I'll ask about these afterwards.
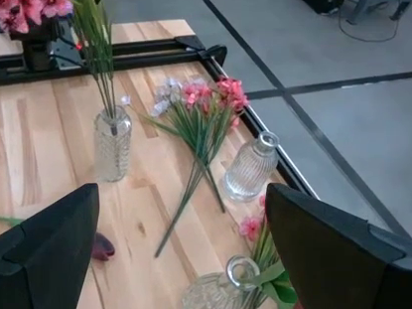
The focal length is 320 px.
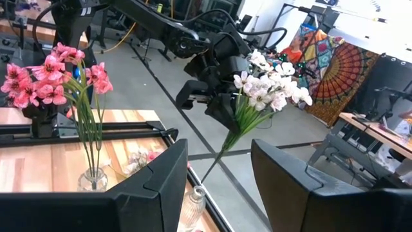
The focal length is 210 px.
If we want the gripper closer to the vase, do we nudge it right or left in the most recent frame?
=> Left
